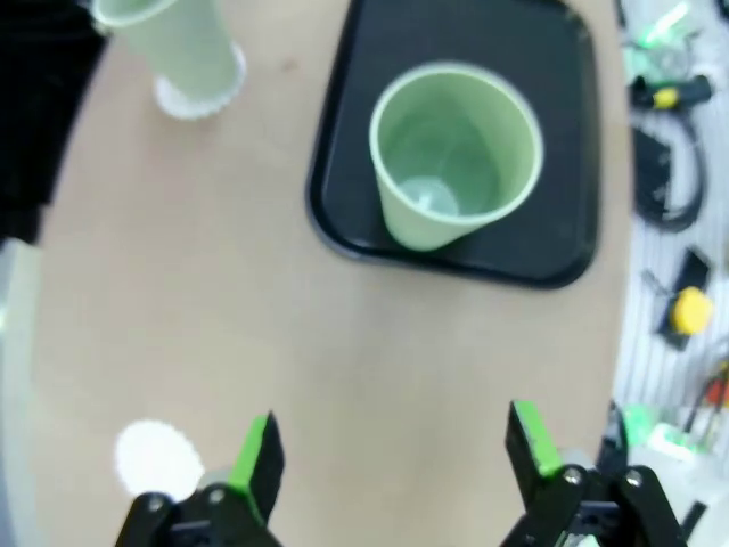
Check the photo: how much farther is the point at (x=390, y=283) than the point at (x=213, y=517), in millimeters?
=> 261
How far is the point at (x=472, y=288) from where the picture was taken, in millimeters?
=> 341
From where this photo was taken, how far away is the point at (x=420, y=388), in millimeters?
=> 336
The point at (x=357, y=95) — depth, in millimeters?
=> 356
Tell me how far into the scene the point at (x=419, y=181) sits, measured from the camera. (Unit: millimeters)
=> 340
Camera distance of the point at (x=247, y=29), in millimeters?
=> 368
